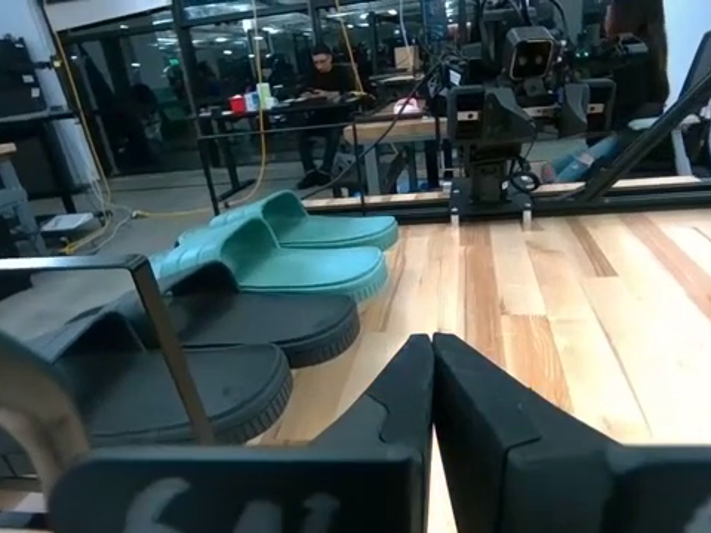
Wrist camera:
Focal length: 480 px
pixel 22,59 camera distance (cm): 388.1
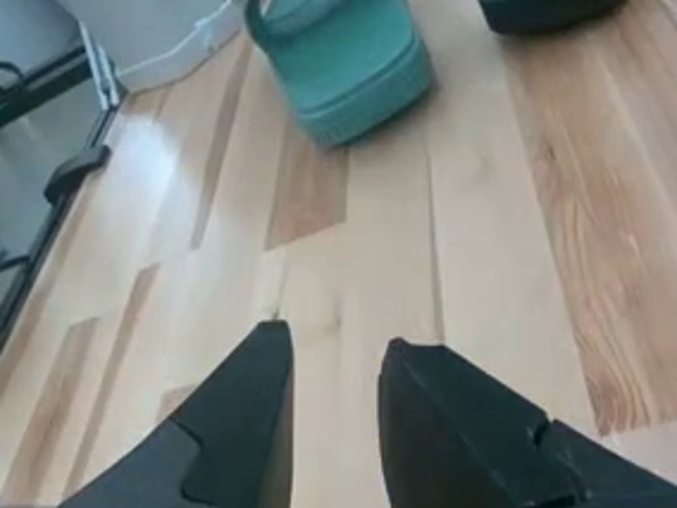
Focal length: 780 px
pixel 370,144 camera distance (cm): 41.1
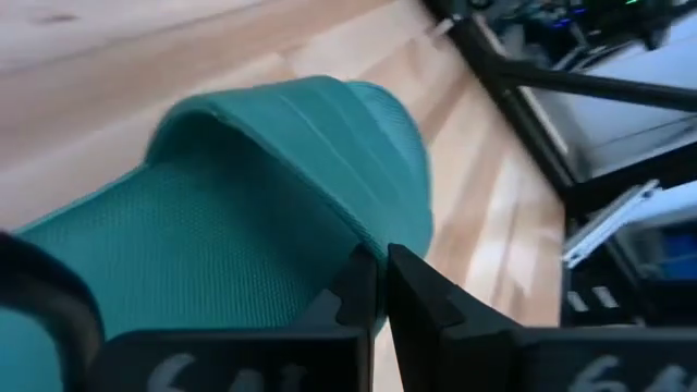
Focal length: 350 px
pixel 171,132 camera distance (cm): 12.8
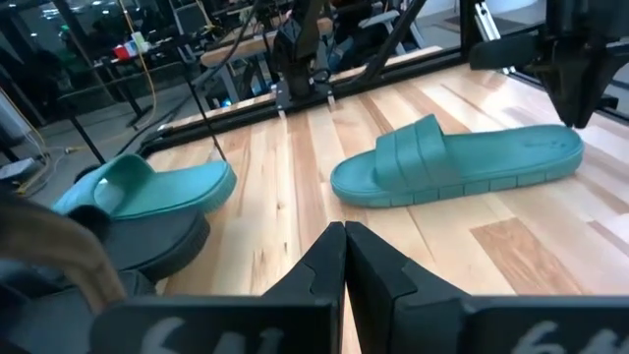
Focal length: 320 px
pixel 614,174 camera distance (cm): 31.6
